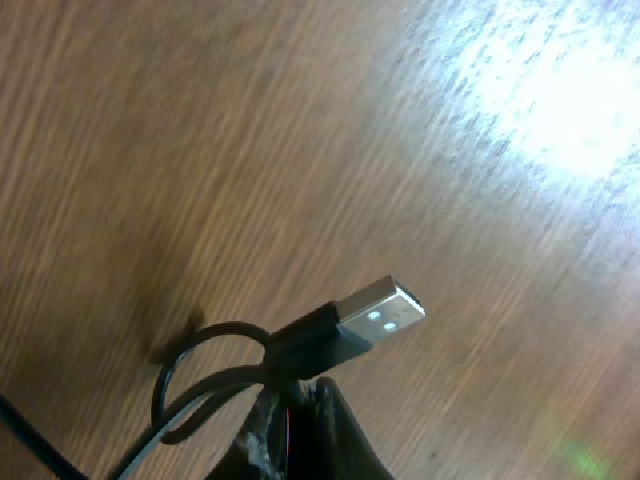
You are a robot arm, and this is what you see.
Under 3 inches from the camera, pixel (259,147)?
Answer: No
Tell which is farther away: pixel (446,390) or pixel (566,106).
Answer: It would be pixel (446,390).
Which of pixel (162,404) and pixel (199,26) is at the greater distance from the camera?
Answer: Pixel (162,404) is the more distant one.
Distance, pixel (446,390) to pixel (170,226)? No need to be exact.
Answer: Roughly 4 inches.
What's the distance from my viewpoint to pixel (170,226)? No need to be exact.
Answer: 5 inches.
